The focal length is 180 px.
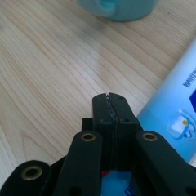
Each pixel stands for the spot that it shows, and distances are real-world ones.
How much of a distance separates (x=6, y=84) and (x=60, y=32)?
7.3cm

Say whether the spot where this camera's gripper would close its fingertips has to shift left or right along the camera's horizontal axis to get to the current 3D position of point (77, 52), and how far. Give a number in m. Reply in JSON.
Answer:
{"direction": "left", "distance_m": 0.024}

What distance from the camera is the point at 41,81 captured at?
0.518ft

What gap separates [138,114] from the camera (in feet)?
0.438

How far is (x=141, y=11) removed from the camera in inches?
6.32

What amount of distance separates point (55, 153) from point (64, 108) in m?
0.036

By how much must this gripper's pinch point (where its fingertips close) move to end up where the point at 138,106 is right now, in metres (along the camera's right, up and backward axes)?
(0.026, 0.000, -0.023)

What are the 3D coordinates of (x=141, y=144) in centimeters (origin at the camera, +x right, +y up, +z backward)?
(1.6, -1.7, -6.7)

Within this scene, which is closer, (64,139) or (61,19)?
(64,139)

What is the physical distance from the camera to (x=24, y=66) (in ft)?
0.552

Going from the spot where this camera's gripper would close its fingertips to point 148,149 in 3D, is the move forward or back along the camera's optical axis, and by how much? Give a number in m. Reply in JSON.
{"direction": "back", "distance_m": 0.050}

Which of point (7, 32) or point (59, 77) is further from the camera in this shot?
point (7, 32)

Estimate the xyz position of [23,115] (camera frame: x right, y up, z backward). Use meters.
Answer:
(-0.063, -0.015, -0.147)

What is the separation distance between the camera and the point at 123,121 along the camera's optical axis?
0.080 metres

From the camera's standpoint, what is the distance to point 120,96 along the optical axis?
0.103 meters

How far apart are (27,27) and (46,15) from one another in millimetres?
25

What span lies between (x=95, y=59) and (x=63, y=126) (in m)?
0.066

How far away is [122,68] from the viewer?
151 mm

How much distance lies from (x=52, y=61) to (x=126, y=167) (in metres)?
0.121

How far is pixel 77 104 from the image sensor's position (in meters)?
0.144

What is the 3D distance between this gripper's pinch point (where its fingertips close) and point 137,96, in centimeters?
3.7

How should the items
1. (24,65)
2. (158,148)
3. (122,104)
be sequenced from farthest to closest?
(24,65) > (122,104) > (158,148)

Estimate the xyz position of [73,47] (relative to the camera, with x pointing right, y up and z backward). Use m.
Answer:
(-0.024, 0.048, -0.168)

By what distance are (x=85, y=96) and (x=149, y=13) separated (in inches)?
4.03

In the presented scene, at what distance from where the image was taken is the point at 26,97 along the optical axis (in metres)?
0.154

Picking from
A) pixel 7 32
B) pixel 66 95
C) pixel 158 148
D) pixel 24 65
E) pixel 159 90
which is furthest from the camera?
pixel 7 32

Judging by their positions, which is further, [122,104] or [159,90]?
[159,90]
